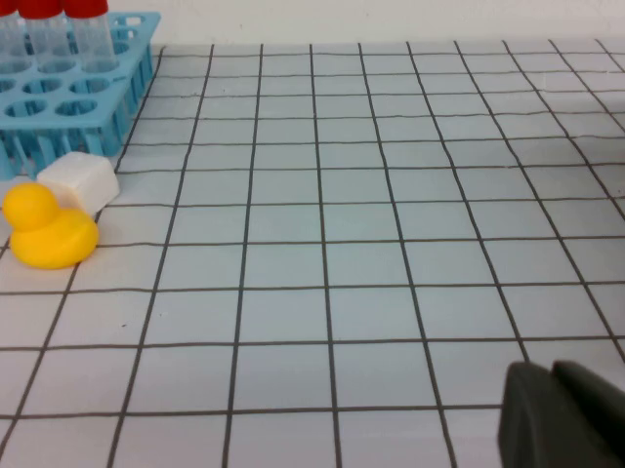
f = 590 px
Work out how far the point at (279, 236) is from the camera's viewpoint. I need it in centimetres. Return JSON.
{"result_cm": 35.5}
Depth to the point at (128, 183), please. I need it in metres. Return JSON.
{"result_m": 0.392}
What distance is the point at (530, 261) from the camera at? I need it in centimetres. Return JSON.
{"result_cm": 34.3}
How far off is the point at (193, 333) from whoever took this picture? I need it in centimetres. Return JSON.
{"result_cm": 29.6}
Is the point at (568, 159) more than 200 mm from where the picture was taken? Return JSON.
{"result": true}
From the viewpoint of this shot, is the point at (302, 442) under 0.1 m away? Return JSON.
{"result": false}
